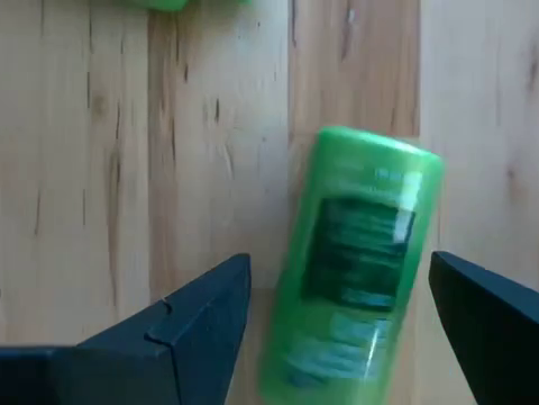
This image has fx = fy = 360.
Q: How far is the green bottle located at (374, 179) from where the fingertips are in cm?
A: 2.9
